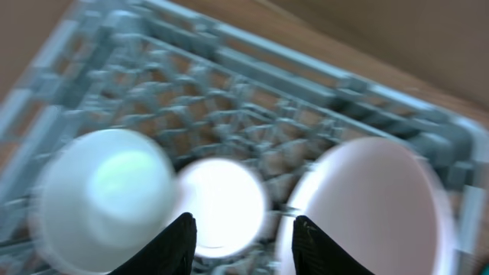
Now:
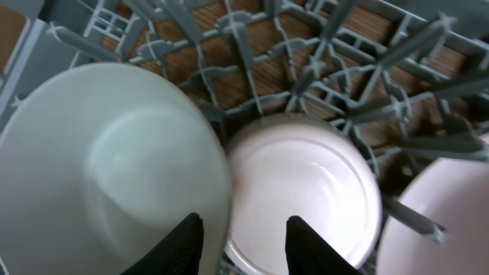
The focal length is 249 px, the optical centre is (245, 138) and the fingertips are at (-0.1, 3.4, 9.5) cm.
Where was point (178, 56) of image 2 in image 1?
[147, 124]
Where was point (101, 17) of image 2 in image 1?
[95, 101]
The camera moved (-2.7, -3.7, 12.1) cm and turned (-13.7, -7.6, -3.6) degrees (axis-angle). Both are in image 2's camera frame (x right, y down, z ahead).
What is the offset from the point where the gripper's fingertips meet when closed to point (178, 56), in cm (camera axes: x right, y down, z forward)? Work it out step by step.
In image 1: (147, 124)
Lens distortion: small
Without the rotation = (147, 124) rotated by (13.7, 7.6, 3.6) degrees = (183, 59)
Parallax in x = 183 - 178 = 5 px, too small to triangulate
Depth by eye ~ 23.9 cm
Right of the camera = (x - centre x) * depth / focal length = (178 - 245) * 23.9 / 249 = -6.4 cm
Down from the camera = (y - centre y) * depth / focal length = (56 - 138) * 23.9 / 249 = -7.9 cm
From the fingertips = (right, down, depth) - fingertips = (-6.4, -7.9, 23.9) - (-0.1, 3.4, 9.5) = (-6.3, -11.3, 14.4) cm
Would the fingertips close on that exact spot? no
